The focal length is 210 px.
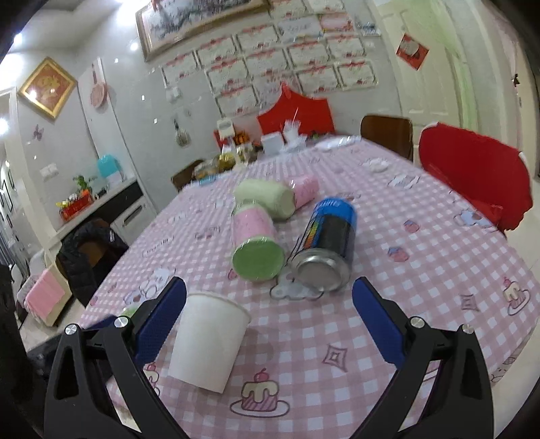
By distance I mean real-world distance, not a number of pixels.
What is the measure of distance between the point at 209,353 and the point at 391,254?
234mm

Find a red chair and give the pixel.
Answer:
[473, 176]

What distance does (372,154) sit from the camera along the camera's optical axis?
56.0 cm

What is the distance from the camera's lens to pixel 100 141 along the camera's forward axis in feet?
4.021

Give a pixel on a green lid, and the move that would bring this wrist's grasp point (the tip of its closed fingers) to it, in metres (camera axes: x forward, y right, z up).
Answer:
(257, 243), offset (0.113, -0.015, 0.010)

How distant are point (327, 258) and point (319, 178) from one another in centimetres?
35.7

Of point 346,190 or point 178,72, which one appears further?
point 178,72

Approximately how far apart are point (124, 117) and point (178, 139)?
552 mm

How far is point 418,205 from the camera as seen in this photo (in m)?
0.289

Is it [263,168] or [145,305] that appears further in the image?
[263,168]

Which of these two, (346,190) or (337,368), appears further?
(346,190)

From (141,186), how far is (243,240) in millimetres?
1595

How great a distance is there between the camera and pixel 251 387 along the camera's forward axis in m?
0.146

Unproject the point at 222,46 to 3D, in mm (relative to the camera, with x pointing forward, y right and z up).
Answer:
(964, -293, 1120)

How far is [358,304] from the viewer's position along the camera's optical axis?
3.95 inches

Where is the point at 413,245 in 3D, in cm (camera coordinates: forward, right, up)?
(22.7, 19.3, -3.3)

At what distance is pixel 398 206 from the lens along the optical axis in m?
0.308

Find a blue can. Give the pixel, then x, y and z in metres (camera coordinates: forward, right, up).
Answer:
(326, 245), at (0.197, 0.056, -0.024)

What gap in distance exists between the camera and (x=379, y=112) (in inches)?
44.67

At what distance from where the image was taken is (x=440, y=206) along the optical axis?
0.263 metres
